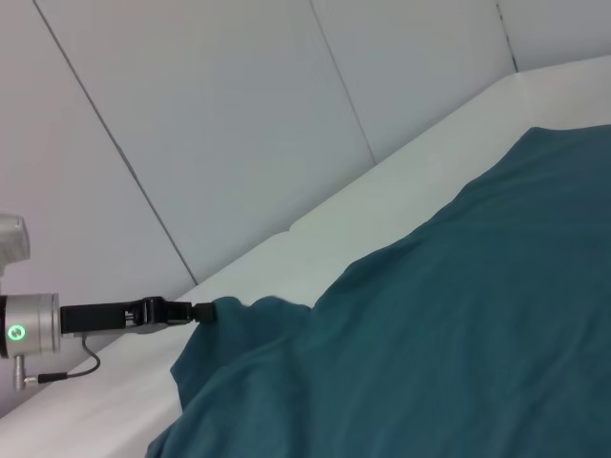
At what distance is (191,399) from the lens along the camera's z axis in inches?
22.00

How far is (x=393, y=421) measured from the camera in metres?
0.40

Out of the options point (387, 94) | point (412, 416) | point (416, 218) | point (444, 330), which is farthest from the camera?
point (387, 94)

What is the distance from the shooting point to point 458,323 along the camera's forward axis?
47.3 cm

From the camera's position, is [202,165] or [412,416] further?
[202,165]

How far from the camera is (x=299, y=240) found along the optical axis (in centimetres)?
83.3

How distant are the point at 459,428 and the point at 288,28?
0.71 metres

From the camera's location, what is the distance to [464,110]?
106.1 centimetres

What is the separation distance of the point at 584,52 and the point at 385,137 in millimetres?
371

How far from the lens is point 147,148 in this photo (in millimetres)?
816

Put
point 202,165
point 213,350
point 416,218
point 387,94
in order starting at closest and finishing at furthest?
1. point 213,350
2. point 416,218
3. point 202,165
4. point 387,94

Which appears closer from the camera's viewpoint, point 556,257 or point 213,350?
point 556,257

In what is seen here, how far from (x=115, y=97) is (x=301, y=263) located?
0.34m

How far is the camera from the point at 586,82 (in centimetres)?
89.9

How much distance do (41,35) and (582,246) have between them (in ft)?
2.18

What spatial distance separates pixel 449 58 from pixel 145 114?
0.57 m

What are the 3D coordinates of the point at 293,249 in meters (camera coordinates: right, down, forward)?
(-0.025, 0.025, 0.811)

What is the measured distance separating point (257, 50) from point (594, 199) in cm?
53.8

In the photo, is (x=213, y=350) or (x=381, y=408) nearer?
(x=381, y=408)

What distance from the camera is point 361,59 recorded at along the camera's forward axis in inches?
38.72

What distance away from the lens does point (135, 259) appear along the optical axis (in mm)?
823

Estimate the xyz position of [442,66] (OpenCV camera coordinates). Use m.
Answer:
(0.242, -0.305, 1.071)

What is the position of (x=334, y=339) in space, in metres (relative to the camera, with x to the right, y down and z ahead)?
(0.022, 0.098, 0.527)
